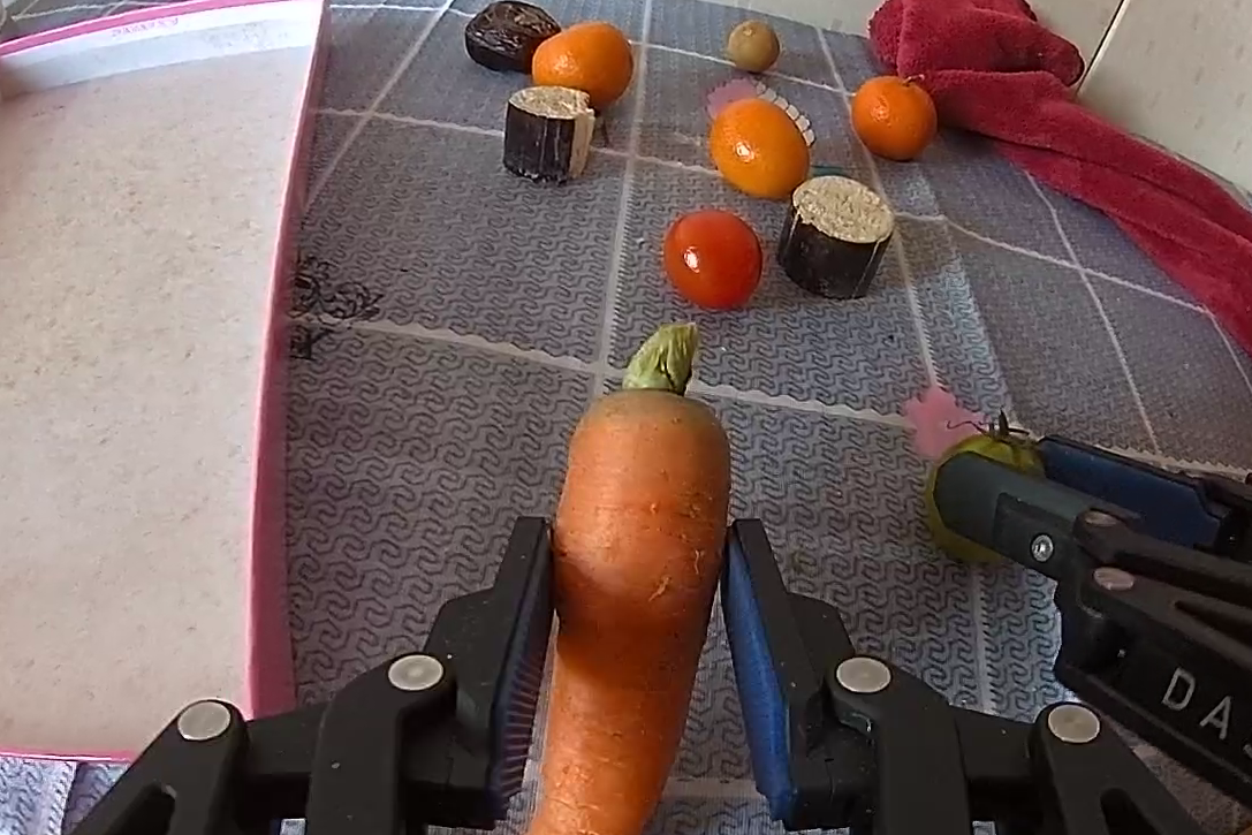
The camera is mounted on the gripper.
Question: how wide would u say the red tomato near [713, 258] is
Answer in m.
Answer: Maybe 0.030 metres.

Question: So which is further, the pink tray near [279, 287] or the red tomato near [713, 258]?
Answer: The red tomato is the more distant one.

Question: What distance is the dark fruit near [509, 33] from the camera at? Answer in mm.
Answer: It's about 270 millimetres away.

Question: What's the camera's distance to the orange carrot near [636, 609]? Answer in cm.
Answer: It's roughly 9.9 centimetres from the lens.

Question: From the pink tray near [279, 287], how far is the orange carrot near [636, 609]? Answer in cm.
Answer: I'd say 11.7 centimetres.

